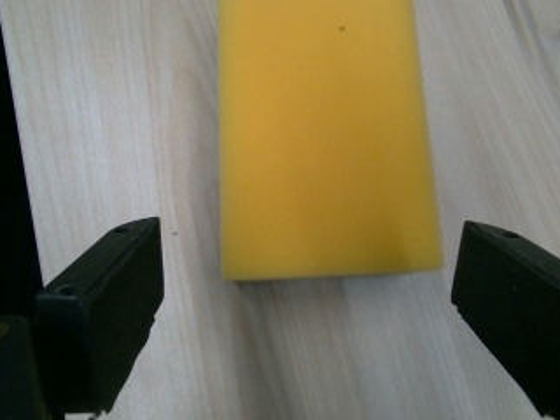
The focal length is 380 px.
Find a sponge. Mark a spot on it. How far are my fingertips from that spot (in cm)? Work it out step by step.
Where the fingertips would meet: pixel (300, 231), depth ≈ 11.2 cm
Sponge: pixel (326, 135), depth ≈ 12.2 cm
Forward = object depth - fingertip depth = 12.2 - 11.2 = 1.0 cm
Right of the fingertips ≈ 0.9 cm
Down from the fingertips ≈ -3.0 cm
Straight-line distance = √(forward² + right² + down²) = √(1.0² + 0.9² + (-3.0)²) = 3.3 cm
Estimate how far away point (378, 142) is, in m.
0.12
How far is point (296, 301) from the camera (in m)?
0.15
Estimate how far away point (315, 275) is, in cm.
11.6
